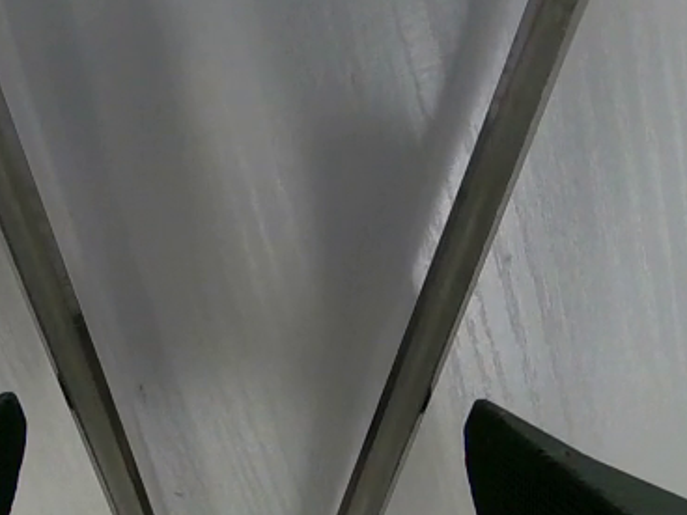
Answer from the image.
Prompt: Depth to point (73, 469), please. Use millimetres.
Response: 161 millimetres

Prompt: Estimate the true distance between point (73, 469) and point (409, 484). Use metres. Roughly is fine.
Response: 0.08 metres

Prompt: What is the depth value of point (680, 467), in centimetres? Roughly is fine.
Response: 18 centimetres

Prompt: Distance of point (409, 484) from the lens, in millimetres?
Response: 174 millimetres

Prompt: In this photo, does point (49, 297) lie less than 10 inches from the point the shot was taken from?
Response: yes

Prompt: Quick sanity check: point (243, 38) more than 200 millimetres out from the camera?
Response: no

